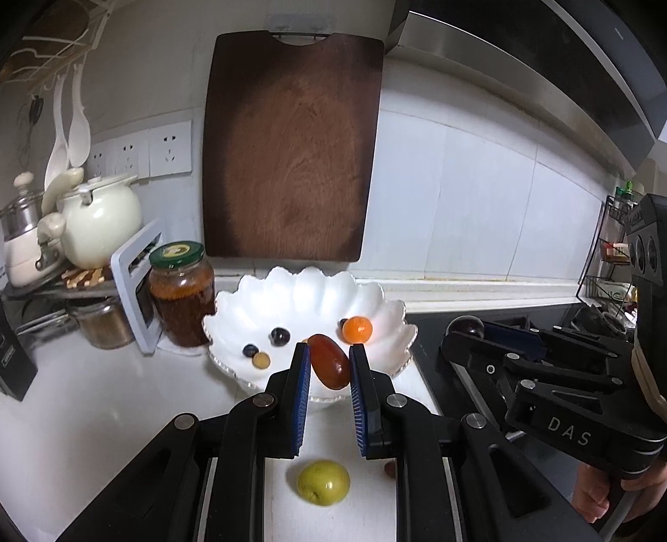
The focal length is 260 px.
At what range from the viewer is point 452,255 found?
20.15 inches

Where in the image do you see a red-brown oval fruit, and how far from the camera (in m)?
(329, 366), 0.111 m

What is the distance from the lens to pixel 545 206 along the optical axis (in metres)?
0.484

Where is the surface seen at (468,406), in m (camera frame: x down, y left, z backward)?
(0.180, -0.184, -0.285)

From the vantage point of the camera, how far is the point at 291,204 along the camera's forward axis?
0.397 m

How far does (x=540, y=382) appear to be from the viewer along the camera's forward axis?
0.075m

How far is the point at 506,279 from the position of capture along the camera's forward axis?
0.565 metres

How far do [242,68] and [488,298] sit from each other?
0.686 meters

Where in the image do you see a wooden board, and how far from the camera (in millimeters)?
(290,144), 357 millimeters

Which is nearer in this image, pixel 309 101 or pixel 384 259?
pixel 309 101

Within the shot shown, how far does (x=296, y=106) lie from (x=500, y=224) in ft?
1.557

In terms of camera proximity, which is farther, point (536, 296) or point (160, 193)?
point (536, 296)

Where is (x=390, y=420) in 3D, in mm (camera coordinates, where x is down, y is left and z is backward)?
(45, -17, -68)

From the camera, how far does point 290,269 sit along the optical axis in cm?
47.5

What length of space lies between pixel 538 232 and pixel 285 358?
65.6 centimetres

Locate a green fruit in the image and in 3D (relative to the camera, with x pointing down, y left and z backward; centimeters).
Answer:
(323, 481), at (17.6, 0.8, -16.7)

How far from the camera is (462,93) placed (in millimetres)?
360

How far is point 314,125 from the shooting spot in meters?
0.348

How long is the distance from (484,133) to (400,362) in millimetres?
447

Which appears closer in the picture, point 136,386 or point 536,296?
point 136,386

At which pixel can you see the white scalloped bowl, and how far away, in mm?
[392,319], 386 mm
